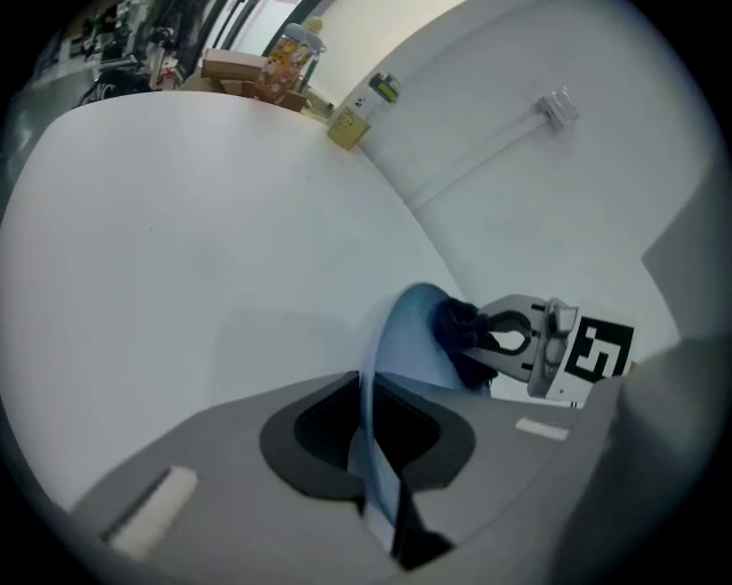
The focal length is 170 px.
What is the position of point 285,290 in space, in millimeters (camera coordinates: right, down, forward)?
(-55, 2, 118)

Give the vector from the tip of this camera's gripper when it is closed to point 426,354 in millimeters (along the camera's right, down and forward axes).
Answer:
(60, 17, 60)

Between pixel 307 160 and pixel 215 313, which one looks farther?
pixel 307 160

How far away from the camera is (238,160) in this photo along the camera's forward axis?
0.417ft

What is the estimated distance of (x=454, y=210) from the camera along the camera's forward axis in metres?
0.410

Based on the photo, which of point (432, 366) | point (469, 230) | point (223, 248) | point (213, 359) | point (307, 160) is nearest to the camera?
point (213, 359)

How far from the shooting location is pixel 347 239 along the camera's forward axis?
19.1 centimetres

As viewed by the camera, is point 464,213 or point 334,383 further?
point 464,213

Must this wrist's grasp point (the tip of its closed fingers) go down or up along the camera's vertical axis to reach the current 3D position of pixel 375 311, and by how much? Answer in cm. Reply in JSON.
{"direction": "up", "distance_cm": 3.0}

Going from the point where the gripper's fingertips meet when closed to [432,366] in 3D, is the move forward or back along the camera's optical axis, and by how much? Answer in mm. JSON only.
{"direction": "forward", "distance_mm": 63}

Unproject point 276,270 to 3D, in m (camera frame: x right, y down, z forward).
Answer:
(-0.064, -0.014, 0.119)

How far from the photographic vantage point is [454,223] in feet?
1.399

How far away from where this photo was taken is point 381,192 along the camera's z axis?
0.332m

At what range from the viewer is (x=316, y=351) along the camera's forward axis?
0.379 feet

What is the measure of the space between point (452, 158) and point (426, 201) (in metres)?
0.135

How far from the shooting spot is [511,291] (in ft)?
1.403

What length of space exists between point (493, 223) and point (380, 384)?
19.74 inches

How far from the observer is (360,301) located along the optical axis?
0.166m

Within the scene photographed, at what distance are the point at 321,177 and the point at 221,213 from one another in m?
0.154

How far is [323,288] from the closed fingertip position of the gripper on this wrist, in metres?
0.075

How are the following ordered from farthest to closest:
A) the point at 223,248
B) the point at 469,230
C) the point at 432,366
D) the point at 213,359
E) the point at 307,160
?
1. the point at 469,230
2. the point at 307,160
3. the point at 432,366
4. the point at 223,248
5. the point at 213,359

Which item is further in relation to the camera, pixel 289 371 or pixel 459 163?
pixel 459 163

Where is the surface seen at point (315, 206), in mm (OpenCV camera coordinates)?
(-52, -92, 177)

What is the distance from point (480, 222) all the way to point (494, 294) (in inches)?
8.82

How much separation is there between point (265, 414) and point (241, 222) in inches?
5.09

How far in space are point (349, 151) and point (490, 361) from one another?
1.539ft

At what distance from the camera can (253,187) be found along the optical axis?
5.12 inches
